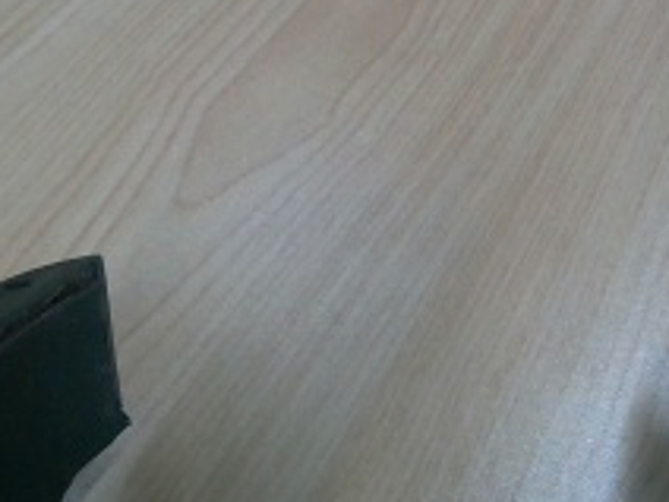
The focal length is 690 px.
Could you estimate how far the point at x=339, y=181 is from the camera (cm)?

12.9 centimeters

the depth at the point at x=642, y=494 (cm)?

9.8 centimeters

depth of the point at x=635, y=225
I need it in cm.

12.2 centimeters

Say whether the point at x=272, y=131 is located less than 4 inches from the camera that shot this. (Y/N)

N

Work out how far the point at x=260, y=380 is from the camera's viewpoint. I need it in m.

0.110 meters

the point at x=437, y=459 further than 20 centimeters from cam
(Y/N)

N

